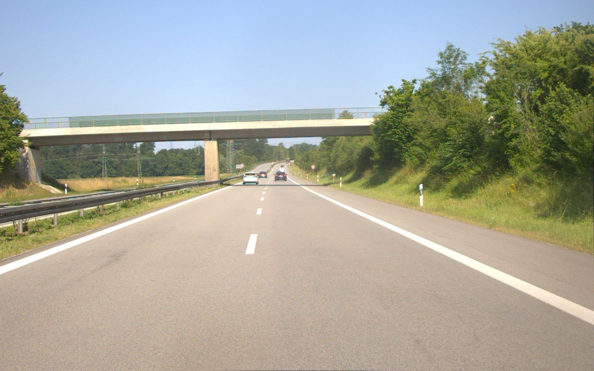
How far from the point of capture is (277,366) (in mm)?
8148

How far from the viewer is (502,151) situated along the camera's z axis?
162 feet

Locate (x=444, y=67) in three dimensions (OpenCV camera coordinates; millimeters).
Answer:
(9815, -7424, 69467)

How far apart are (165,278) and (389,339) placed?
5.78 m

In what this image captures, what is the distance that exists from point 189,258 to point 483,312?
25.2 feet

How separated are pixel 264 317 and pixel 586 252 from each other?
10.8 metres

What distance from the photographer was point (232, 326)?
33.3 ft

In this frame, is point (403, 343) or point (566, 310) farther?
point (566, 310)

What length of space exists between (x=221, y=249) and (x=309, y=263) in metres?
3.12

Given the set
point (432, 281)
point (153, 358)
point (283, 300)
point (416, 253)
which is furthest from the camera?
point (416, 253)

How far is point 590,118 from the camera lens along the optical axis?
38686 mm

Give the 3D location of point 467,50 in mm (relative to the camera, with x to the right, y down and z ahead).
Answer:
(11226, -8514, 68993)

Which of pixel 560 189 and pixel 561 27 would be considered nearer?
pixel 560 189

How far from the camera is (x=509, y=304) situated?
1214 cm

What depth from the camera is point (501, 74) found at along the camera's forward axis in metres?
48.3

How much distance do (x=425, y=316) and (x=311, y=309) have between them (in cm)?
130

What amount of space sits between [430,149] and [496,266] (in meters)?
55.5

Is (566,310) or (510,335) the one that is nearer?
(510,335)

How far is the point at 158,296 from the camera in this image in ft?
41.6

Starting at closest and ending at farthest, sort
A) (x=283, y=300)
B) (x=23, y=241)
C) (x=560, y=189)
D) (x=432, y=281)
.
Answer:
(x=283, y=300), (x=432, y=281), (x=23, y=241), (x=560, y=189)

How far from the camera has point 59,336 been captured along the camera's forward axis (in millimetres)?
9622

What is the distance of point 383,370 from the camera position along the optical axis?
8.03m

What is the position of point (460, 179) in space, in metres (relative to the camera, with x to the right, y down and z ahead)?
(8.77, -0.10, 56.21)
